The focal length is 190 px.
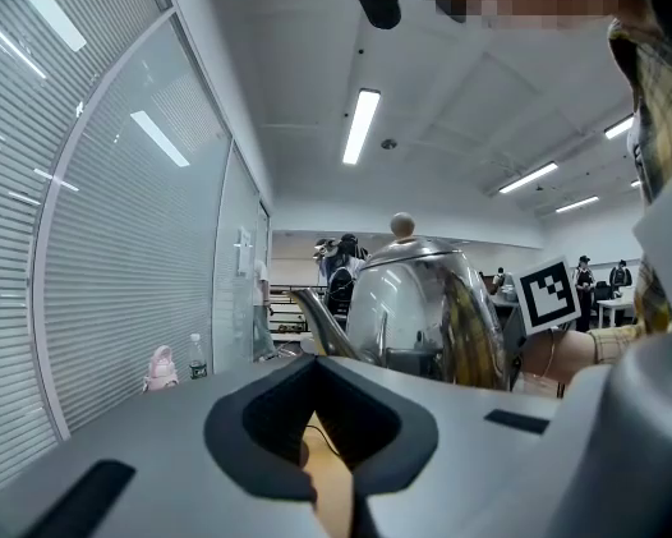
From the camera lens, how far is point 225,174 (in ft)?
4.172

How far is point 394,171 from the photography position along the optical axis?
4.043 meters

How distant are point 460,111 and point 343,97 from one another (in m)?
1.897

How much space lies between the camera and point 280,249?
4.734 metres

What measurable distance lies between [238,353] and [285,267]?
3.165 m

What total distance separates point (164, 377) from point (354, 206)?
3880 mm

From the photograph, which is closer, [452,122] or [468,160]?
[452,122]

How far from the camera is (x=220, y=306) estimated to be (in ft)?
4.406

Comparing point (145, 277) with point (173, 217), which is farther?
point (173, 217)

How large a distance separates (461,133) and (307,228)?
340.9 centimetres

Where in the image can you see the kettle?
[417, 318]

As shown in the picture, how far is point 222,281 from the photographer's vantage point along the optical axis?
139.2 cm

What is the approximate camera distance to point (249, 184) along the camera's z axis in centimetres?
195.3

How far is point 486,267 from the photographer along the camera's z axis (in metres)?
5.524

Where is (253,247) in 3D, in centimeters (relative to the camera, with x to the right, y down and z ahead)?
(-104.4, -27.7, 229.2)

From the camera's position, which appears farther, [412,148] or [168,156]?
[412,148]

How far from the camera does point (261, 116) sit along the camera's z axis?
6.629ft

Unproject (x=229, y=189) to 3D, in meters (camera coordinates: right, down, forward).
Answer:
(-0.887, -0.672, 1.396)
